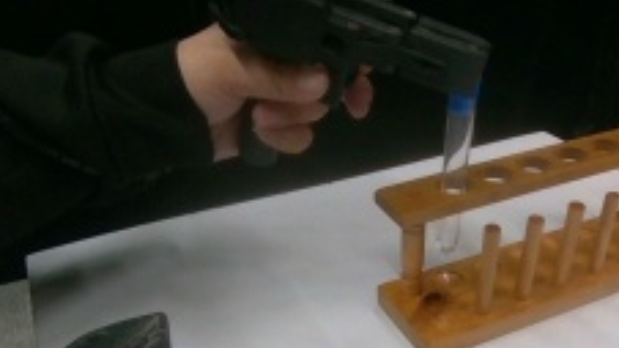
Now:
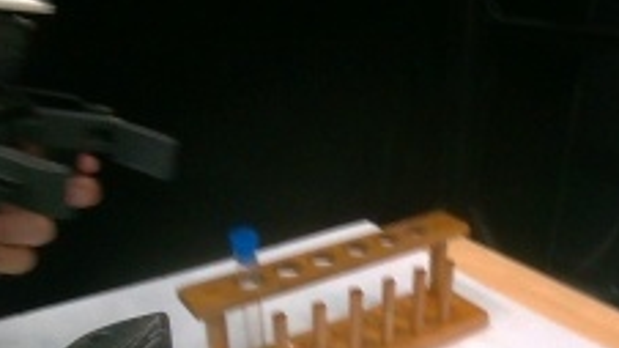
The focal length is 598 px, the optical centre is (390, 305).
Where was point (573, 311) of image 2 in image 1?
out of view
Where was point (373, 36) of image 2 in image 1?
out of view
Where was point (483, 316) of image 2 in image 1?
out of view
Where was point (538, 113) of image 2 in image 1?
out of view
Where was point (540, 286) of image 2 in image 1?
out of view
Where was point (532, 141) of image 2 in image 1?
out of view
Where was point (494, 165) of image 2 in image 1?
out of view
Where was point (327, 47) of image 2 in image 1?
out of view
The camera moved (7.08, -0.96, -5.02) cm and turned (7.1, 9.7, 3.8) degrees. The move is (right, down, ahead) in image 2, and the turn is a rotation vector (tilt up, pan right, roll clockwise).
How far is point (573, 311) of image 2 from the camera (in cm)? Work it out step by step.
Match in image 1: out of view, so can't triangulate
Depth ≈ 58.8 cm
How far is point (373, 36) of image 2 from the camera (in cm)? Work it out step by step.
Match in image 1: out of view, so can't triangulate
Depth ≈ 138.7 cm
